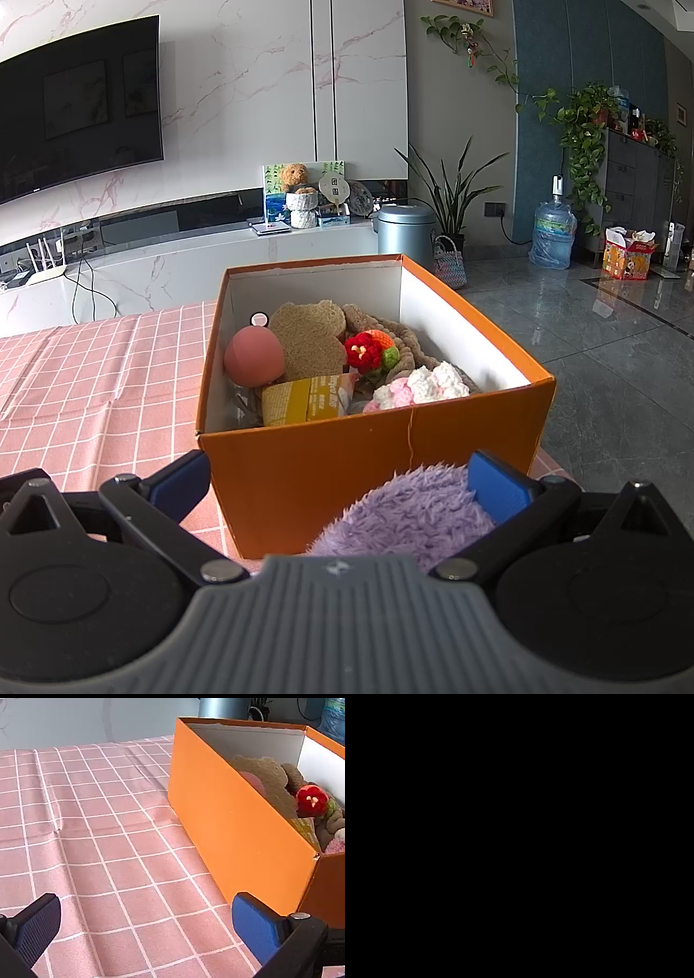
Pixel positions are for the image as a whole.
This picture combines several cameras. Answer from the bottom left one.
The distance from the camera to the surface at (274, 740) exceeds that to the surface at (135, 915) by 7.1 inches.
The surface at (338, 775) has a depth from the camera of 17.5 inches.
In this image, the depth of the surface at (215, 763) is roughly 13.0 inches.
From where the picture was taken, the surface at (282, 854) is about 9.6 inches away.
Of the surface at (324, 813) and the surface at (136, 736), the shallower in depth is the surface at (324, 813).
